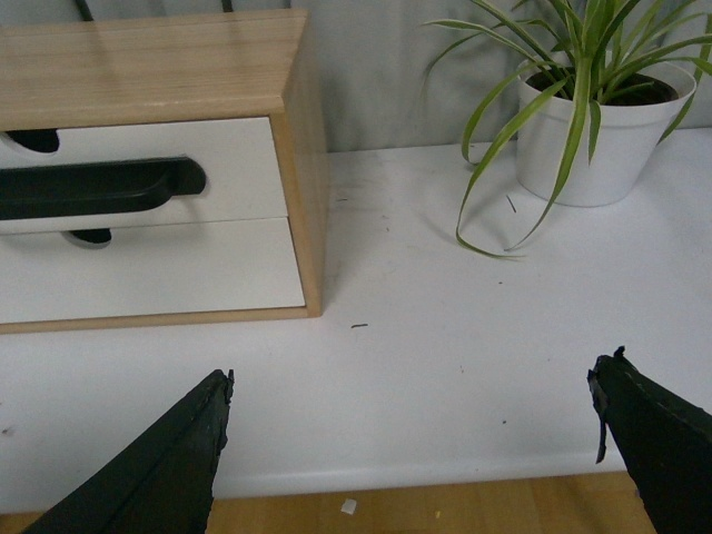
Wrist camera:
From the tips of the fingers, how far forward along the approach axis is the handle near (115, 186)?
The approach-axis offset between the TCP and the handle near (115, 186) is 8 inches.
Lateral shift needed to align the end effector with the handle near (115, 186)?
The lateral offset of the handle near (115, 186) from the gripper fingertips is 7 inches to the left.
